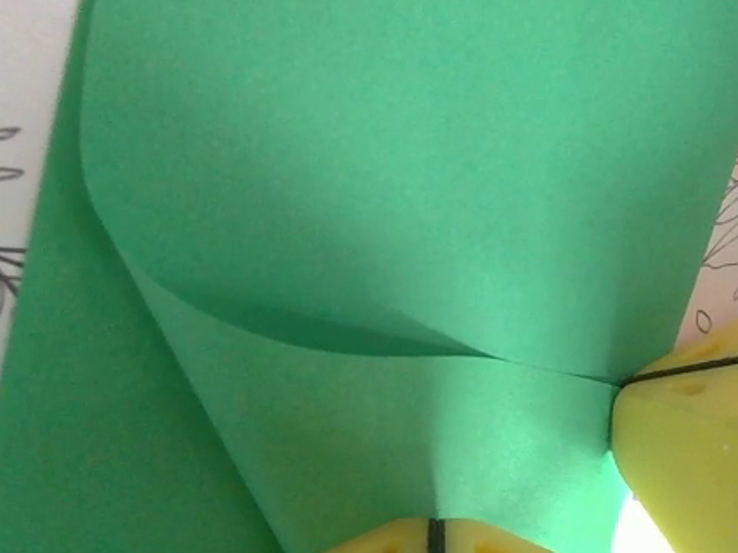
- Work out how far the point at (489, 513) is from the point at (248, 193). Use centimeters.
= 5.9
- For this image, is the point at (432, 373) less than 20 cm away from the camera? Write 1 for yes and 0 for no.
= 1
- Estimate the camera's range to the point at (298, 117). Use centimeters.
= 7.4
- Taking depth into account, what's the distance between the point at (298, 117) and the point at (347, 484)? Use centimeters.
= 4.5
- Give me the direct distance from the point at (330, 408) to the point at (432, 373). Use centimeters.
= 1.5
